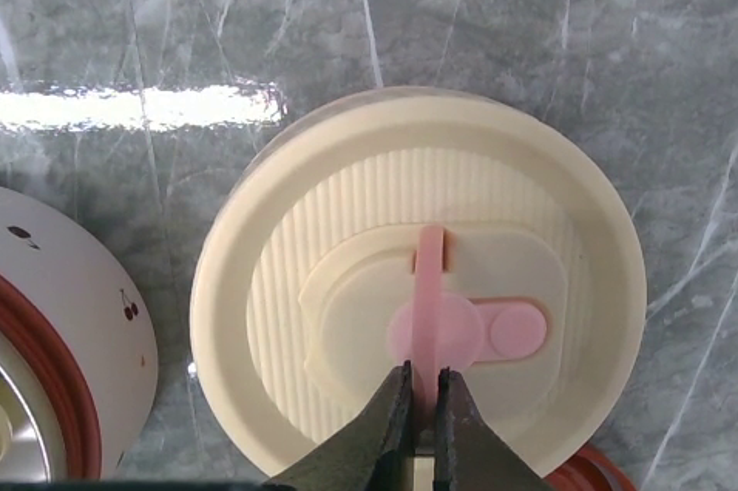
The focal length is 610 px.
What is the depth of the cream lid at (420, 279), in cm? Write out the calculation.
Actual size ≈ 11.0 cm
Opposite edges: (195, 277), (646, 282)
Size in pixels = √((646 − 195)² + (282 − 277)²) = 451 px
Depth = focal length × actual size ÷ size in pixels = 610 × 11.0 ÷ 451 = 14.9 cm
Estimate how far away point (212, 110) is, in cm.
19.2
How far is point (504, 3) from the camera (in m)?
0.20
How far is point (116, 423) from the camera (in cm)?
16.5
